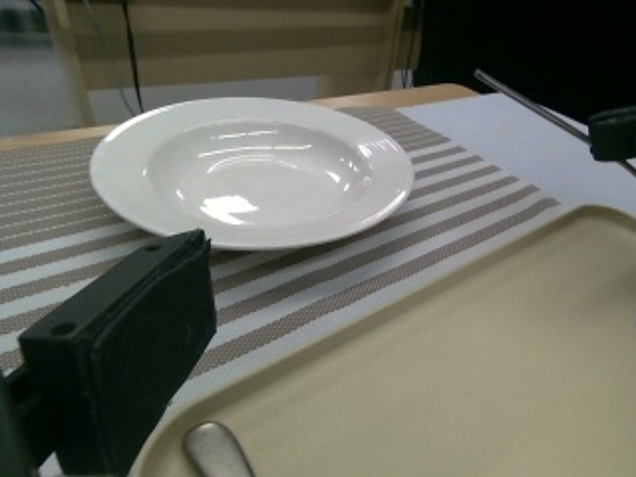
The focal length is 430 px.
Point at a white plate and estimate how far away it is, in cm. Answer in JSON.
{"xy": [273, 173], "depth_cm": 34.0}
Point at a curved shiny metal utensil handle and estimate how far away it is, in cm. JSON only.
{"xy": [211, 444], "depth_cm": 16.6}
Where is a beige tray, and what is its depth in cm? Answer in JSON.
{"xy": [501, 378], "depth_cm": 21.8}
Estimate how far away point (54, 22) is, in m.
1.203
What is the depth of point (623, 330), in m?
0.259
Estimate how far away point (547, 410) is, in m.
0.207
